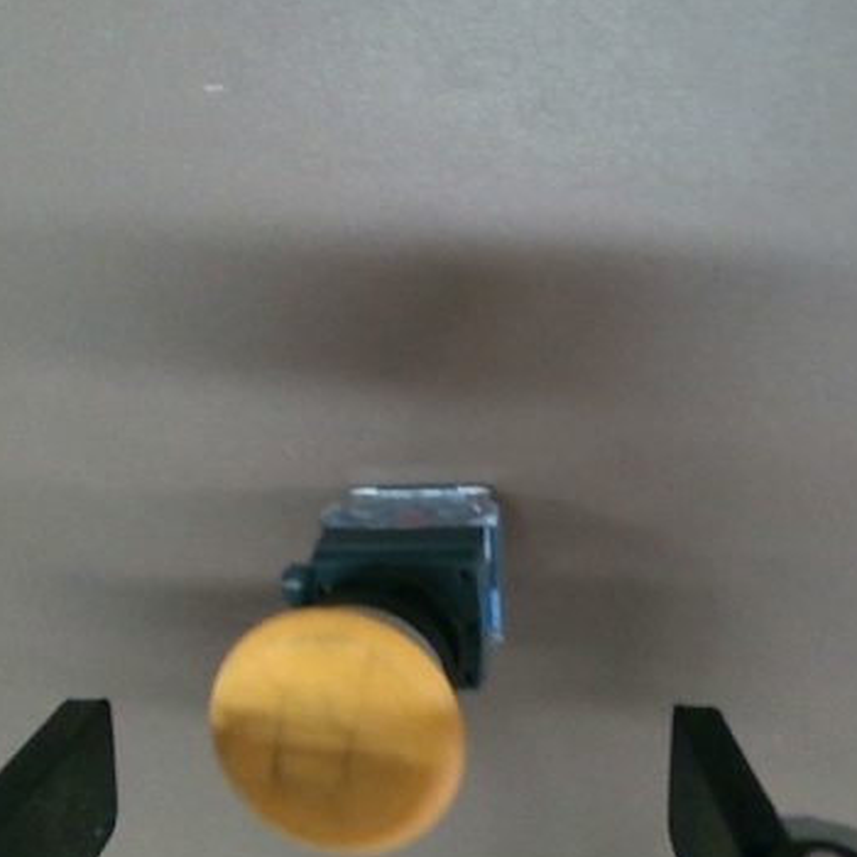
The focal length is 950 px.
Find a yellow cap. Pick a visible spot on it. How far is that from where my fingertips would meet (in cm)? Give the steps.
Where the fingertips would meet: at (401, 730), depth ≈ 16.4 cm
Yellow cap: at (336, 718), depth ≈ 13.6 cm
Forward = object depth − fingertip depth = 13.6 − 16.4 = -2.8 cm
Right of the fingertips ≈ -0.8 cm
Down from the fingertips ≈ -1.2 cm
Straight-line distance = √(forward² + right² + down²) = √((-2.8)² + (-0.8)² + (-1.2)²) = 3.1 cm
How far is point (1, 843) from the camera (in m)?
0.113
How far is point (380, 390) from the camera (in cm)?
20.7
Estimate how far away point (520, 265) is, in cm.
19.9
